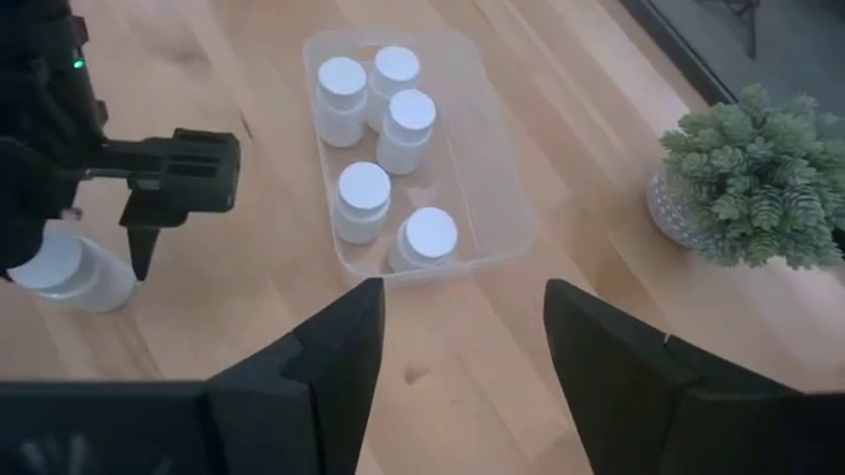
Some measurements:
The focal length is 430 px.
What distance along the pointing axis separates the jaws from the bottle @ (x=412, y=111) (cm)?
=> 24.4 centimeters
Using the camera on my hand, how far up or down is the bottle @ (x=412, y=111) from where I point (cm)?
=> up 3.0 centimeters
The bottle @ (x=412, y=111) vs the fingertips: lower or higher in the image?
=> higher
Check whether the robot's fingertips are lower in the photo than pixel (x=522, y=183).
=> yes
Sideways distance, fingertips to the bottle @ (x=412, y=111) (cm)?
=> left 1.8 centimeters
